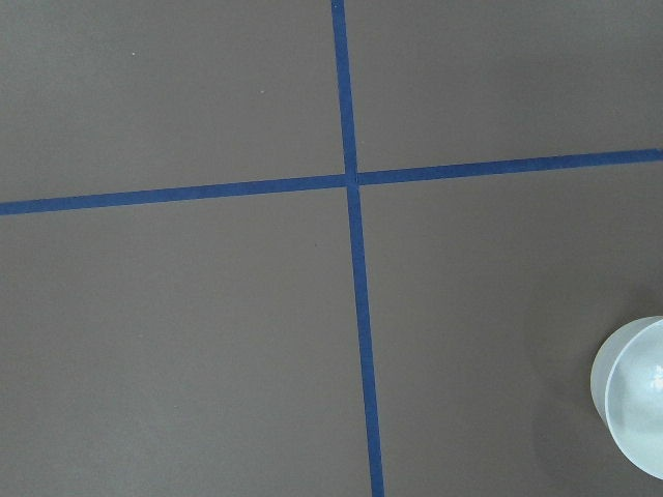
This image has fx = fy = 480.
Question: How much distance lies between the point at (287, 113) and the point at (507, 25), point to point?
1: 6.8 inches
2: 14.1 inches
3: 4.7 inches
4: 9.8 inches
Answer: 1

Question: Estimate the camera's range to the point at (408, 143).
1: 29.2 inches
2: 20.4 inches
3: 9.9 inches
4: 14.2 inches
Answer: 4

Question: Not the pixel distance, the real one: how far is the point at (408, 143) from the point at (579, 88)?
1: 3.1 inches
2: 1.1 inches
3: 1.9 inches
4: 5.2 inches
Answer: 4

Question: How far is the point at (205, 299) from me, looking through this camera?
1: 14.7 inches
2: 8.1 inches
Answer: 1

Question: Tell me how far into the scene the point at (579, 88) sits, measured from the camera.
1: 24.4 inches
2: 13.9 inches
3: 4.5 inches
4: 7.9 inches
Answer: 2

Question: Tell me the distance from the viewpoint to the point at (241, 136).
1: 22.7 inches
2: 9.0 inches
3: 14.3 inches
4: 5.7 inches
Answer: 3

